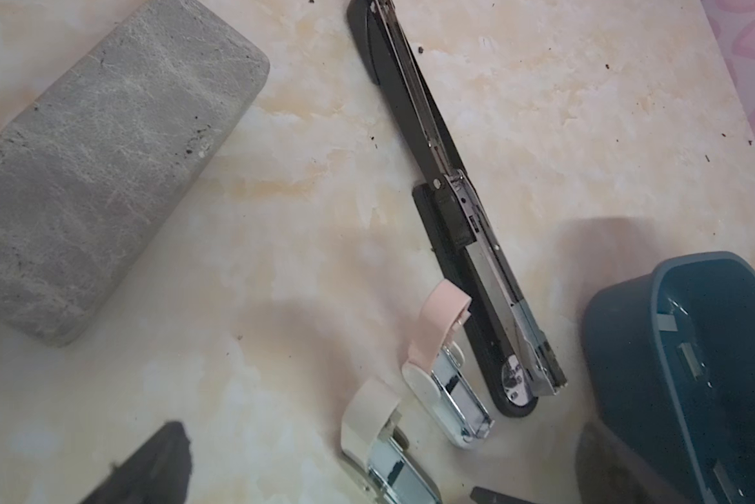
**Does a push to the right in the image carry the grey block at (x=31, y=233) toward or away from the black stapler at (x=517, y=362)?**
toward

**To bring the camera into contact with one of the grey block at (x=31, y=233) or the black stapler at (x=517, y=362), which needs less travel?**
the grey block

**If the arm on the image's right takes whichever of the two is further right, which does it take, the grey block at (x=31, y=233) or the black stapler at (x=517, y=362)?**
the black stapler

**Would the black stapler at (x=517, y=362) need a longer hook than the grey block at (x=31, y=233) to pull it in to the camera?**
yes

